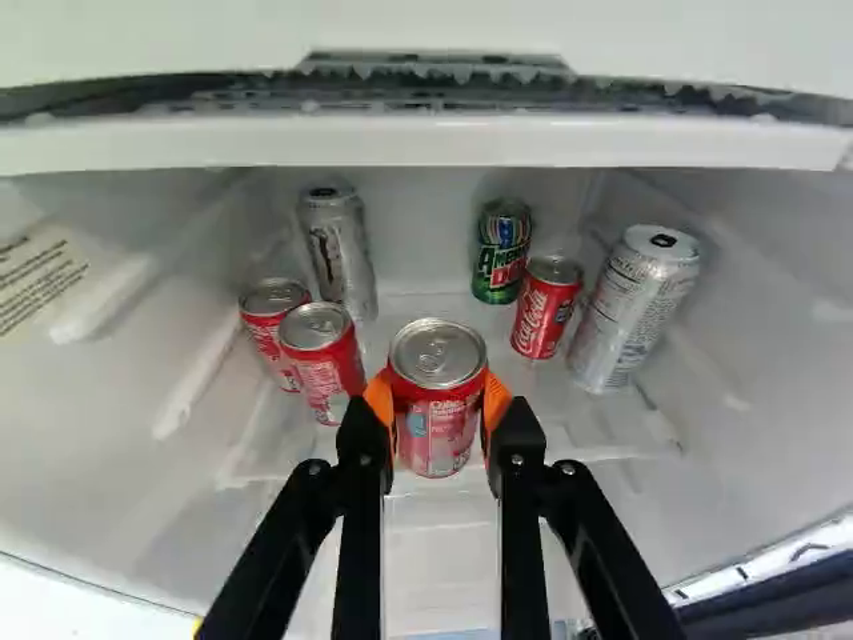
Suppose the image were accidentally flipped horizontally. Would the large silver can @ (632, 312) then show up to the right or left of the tall silver can @ (341, 260)?
=> left
If you set aside whichever of the green can @ (501, 254) and the upright drink can @ (437, 418) is farther from the camera, is the upright drink can @ (437, 418) what remains?
=> yes
If the two objects were slid sideways until they lined up along the camera's line of sight, which would block the other from view, the upright drink can @ (437, 418) or the green can @ (501, 254)?
=> the upright drink can
Reading the photo as a north-up map, which of the upright drink can @ (437, 418) or the green can @ (501, 254) would you reach first when walking in from its northern edge?
=> the green can
Passing an item from the spot of the large silver can @ (632, 312) to the spot of the green can @ (501, 254), which image direction does it move: right or left?
=> left
If the tall silver can @ (341, 260) tows the small red can @ (547, 310) behind it, which way is the pair heading in the image, right or left?
=> left
